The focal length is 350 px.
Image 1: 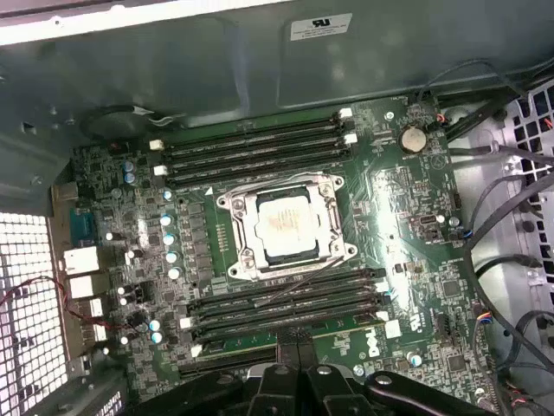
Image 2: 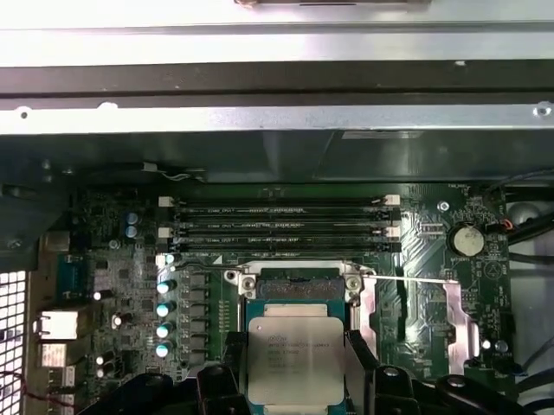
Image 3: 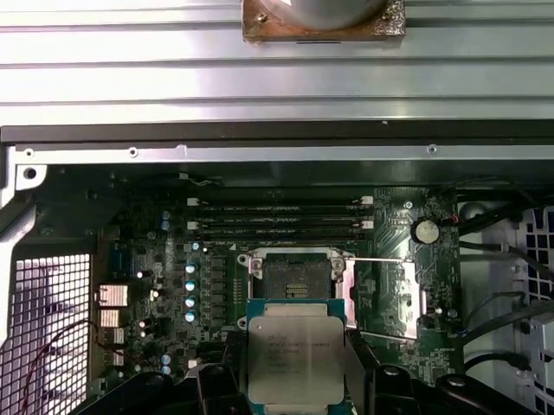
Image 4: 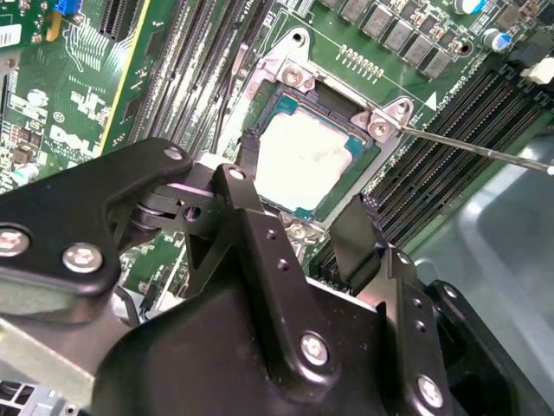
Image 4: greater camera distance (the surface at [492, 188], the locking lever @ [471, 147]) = surface at [492, 188]
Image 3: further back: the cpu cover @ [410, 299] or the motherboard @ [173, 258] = motherboard
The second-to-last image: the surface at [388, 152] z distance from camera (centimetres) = 15.6
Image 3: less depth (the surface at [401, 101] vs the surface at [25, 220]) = surface at [25, 220]
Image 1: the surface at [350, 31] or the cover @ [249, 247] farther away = cover @ [249, 247]
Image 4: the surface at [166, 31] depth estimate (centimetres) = 13.8
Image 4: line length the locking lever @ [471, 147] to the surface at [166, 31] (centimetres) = 12.4
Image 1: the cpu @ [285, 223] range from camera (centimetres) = 27.1
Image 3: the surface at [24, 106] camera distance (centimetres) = 33.5
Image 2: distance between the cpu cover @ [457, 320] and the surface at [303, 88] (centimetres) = 16.3
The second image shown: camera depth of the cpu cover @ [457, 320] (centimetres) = 18.8
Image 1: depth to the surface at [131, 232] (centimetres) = 27.5
